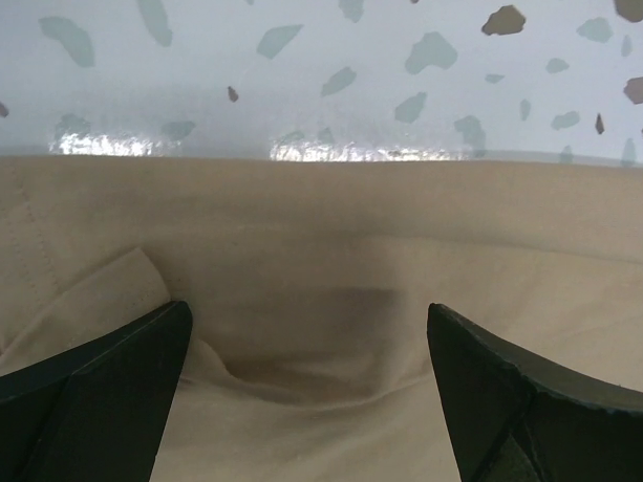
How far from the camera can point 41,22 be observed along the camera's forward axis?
5.10 inches

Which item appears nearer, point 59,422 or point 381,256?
point 59,422

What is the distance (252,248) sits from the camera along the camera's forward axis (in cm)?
15.4

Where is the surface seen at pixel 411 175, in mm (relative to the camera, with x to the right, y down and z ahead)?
(36, -26, 164)

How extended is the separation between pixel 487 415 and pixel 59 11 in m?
0.170

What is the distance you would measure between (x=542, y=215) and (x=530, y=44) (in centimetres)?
7.2

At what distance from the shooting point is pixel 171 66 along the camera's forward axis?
5.48 inches

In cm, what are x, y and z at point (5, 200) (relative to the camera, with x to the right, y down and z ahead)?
(-10.2, -1.3, 13.2)

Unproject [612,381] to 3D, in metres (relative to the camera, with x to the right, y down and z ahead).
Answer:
(0.150, 0.073, 0.205)

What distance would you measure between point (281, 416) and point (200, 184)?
0.098 meters

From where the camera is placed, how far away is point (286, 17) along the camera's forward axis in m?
0.144

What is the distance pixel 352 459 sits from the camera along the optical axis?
0.180 m

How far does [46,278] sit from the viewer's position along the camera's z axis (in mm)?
139

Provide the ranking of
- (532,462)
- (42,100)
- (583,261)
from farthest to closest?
1. (583,261)
2. (42,100)
3. (532,462)

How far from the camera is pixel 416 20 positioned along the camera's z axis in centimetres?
15.4

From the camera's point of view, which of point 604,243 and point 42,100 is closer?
point 42,100

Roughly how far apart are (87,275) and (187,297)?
34 millimetres

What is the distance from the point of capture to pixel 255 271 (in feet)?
0.510

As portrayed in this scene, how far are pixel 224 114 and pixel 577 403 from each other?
0.432 ft

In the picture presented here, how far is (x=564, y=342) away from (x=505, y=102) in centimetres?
11.8

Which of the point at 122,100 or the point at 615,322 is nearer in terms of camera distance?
the point at 122,100

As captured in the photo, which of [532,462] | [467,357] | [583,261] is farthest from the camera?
[583,261]

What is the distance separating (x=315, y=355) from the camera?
0.168 meters
